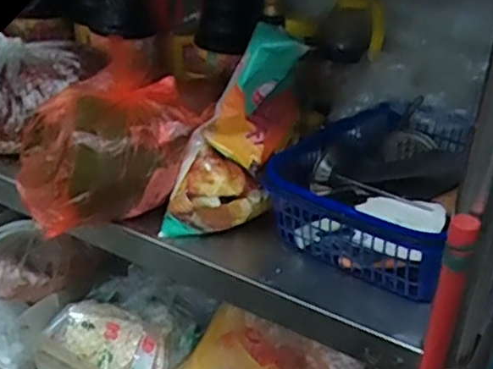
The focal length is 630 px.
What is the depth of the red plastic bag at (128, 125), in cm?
77.8
